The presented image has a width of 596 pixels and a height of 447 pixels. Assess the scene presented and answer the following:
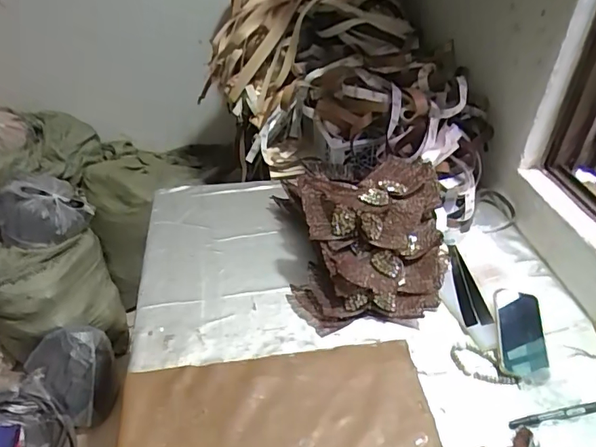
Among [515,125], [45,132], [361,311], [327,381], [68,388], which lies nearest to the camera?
[327,381]

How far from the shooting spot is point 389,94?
109.3 cm

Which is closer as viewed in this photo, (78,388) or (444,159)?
(444,159)

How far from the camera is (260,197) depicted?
113.0cm

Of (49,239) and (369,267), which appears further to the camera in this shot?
(49,239)

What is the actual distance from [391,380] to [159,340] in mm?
389

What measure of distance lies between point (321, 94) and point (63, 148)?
1.09 m

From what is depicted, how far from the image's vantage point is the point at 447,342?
0.81m

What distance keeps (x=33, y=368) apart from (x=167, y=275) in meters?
0.81

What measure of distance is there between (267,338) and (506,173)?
26.43 inches

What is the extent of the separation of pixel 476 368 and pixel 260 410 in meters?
0.35

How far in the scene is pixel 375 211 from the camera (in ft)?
2.83

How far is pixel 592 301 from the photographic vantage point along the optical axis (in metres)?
0.87

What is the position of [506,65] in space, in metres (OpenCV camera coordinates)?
(0.446, -0.338, 1.052)

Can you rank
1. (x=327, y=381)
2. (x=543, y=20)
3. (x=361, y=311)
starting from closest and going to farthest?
(x=327, y=381), (x=361, y=311), (x=543, y=20)

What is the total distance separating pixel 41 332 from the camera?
4.718ft

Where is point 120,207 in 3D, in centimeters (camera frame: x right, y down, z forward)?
(-61.0, -5.6, 162.2)

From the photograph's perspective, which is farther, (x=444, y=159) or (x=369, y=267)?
(x=444, y=159)

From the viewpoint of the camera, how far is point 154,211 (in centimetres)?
111.5

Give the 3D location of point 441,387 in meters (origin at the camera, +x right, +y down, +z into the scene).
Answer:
(0.221, 0.254, 0.756)

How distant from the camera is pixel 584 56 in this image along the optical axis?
896 millimetres

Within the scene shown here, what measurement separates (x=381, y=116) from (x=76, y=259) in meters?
1.08

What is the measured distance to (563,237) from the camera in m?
0.91
